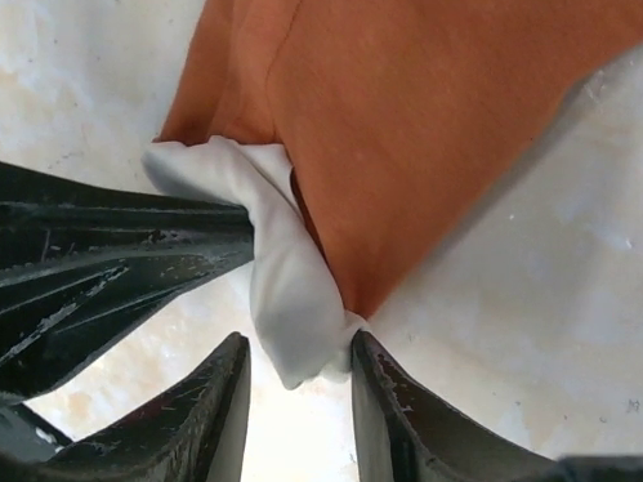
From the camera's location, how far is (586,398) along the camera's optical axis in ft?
0.451

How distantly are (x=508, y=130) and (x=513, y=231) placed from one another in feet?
0.088

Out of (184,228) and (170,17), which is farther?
(170,17)

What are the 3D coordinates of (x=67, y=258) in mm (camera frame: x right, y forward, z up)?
(-56, 122, -4)

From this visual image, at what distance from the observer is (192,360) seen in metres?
0.214

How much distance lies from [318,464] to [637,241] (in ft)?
0.422

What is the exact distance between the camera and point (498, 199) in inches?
5.31

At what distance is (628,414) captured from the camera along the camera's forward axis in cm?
13.3

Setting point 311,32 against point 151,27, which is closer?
point 311,32

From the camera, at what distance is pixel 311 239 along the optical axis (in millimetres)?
148

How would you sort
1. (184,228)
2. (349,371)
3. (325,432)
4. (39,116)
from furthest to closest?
(39,116) → (325,432) → (349,371) → (184,228)

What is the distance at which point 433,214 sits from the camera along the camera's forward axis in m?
0.133

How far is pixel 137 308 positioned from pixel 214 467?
81 mm

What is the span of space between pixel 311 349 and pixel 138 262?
0.162 feet

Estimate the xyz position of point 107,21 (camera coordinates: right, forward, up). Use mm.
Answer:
(-70, 184, 72)

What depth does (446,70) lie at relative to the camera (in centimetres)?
11.9

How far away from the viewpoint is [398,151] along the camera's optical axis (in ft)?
0.423

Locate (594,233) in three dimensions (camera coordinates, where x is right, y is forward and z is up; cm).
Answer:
(6.2, 12.6, 0.2)

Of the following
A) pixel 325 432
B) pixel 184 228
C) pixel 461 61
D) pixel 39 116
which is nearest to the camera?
pixel 461 61

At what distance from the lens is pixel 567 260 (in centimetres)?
13.0

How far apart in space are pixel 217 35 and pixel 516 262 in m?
0.096

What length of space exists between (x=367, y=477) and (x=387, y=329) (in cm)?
6.2

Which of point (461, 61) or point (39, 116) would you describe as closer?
point (461, 61)
